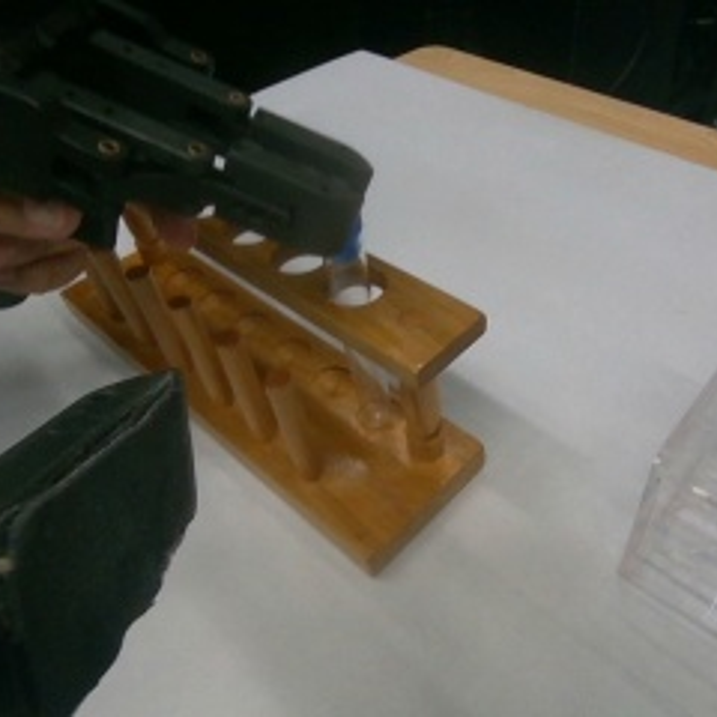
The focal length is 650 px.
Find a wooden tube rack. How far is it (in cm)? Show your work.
Pixel: (359, 455)
Endpoints: (200, 245), (466, 480)
Span in the image = sqrt((466 - 200)^2 + (480 - 245)^2) = 355 px
Physical span ≈ 14.3 cm
Distance = focal length * physical span / span in the image = 650 * 14.3 / 355 = 26.2 cm
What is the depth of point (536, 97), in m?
0.573
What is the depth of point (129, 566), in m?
0.070
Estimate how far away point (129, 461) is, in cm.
7.0
